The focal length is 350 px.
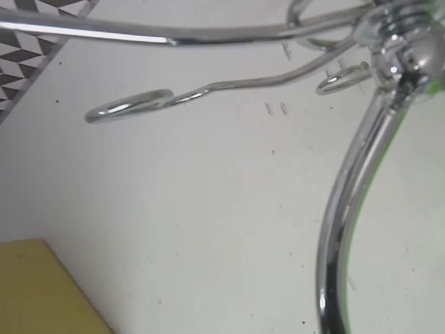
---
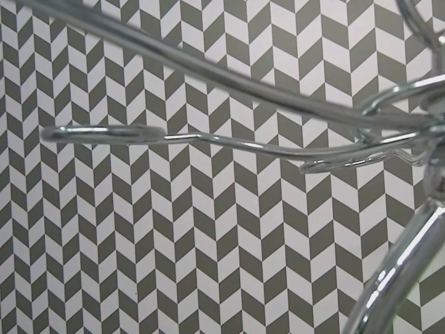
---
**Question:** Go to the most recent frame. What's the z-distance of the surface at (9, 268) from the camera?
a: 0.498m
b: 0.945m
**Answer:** a

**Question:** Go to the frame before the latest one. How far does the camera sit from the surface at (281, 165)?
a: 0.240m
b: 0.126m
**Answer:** a

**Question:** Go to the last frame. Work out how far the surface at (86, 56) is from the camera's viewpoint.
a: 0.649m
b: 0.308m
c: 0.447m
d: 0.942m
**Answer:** c

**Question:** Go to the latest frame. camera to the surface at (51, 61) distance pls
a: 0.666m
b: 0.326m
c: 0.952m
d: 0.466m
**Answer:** d

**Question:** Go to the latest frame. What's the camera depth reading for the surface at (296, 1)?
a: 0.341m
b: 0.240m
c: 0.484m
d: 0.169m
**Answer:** a

